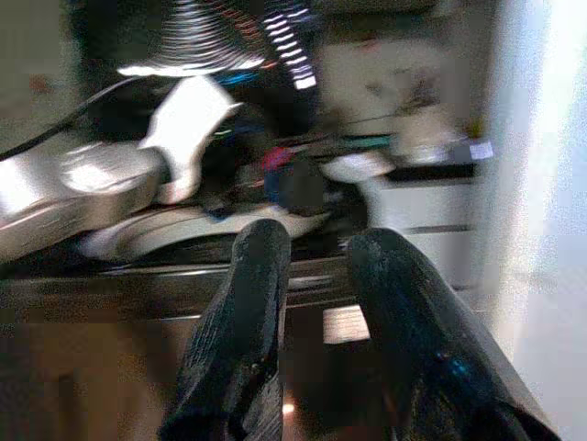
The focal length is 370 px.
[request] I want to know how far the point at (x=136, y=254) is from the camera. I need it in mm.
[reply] approx. 429mm
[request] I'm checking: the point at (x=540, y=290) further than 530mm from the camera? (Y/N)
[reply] N
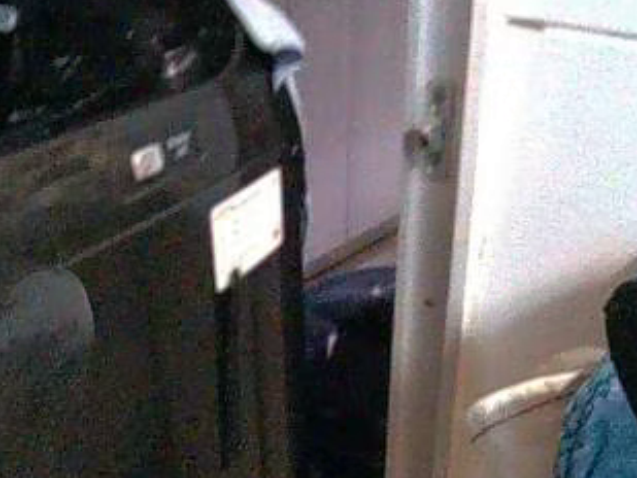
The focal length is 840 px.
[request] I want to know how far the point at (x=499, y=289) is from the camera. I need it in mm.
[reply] approx. 533mm
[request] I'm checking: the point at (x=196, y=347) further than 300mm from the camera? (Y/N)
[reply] Y
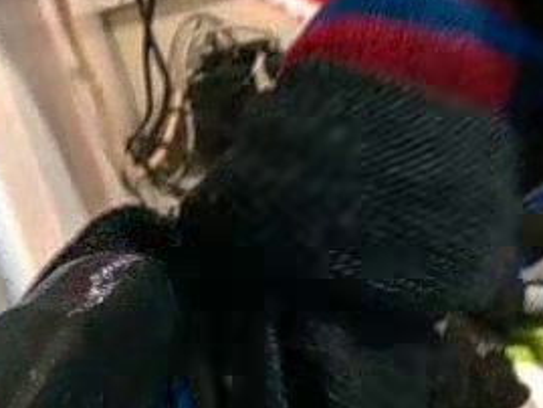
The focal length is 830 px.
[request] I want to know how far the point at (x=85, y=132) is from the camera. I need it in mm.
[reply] approx. 571mm
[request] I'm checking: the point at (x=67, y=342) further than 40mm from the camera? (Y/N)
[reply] Y
